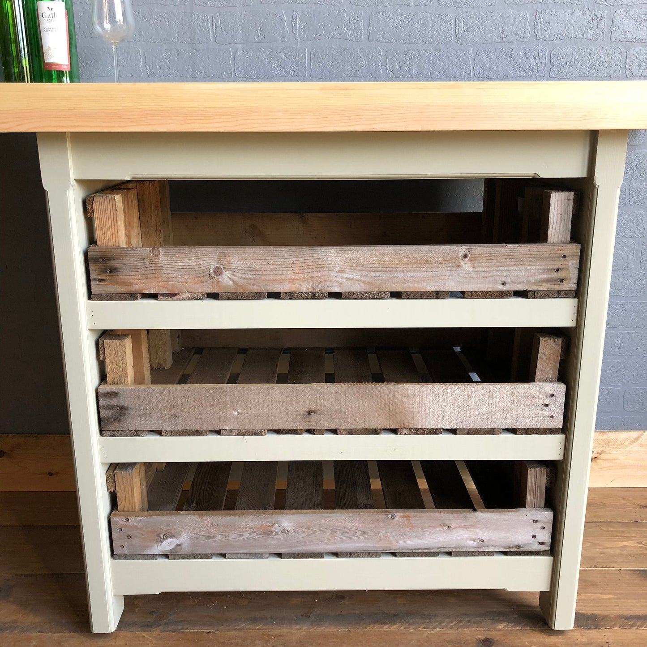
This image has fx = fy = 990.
camera to the wooden crate at (334, 250) distance pls
Answer: About 4.9 feet
Could you estimate how far pixel (108, 467) is from the camera?
Answer: About 5.3 feet
Can you tell how far the cream painted shelf rail at (331, 313) is from the camera?
Answer: About 5.0 feet
Looking at this photo, is pixel (513, 48) or pixel (272, 279) farther from where the picture was taken?
Answer: Pixel (513, 48)
Along the viewing direction, how far away is pixel (554, 285)?
Answer: About 5.0 feet
